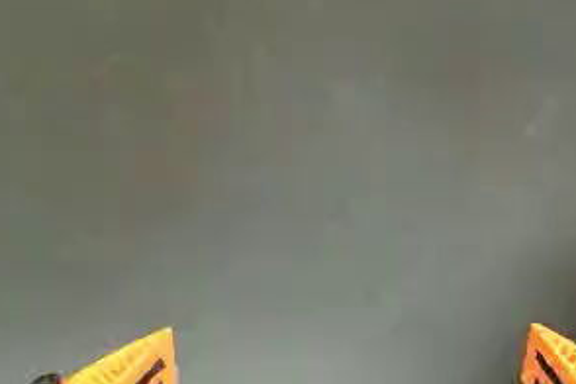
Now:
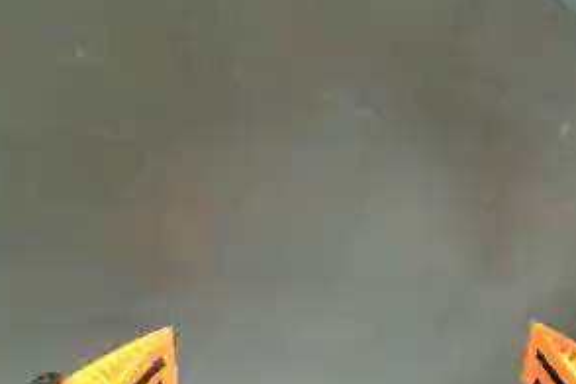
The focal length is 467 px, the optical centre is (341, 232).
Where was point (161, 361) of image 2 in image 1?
moved
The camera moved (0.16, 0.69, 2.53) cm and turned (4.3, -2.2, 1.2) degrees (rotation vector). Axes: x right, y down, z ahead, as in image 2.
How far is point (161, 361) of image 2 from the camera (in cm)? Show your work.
In image 1: it moved, so can't triangulate
Depth: about 17.3 cm
